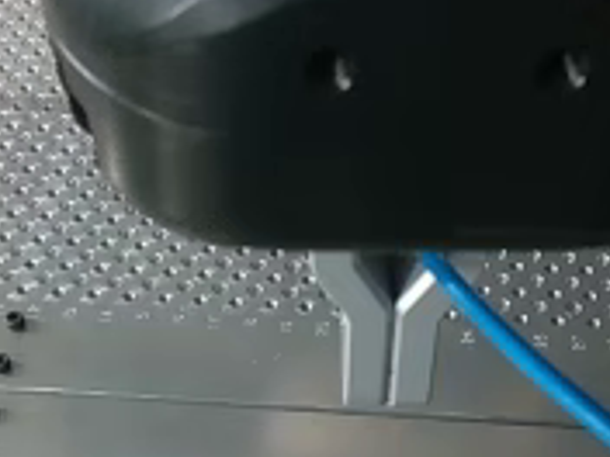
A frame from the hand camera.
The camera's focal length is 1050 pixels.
Between the spot at pixel (5,12) and the spot at pixel (22,320), the one that lies farther from the camera is the spot at pixel (5,12).
The spot at pixel (459,455) sits 517 mm from the camera.
Measured from the camera, the closer of the spot at pixel (15,157) and the spot at pixel (372,420) is the spot at pixel (372,420).
Measured from the camera, the spot at pixel (216,316) is 579 mm away.
Relative to the camera, the spot at pixel (587,358) sits at a depth of 563 mm.
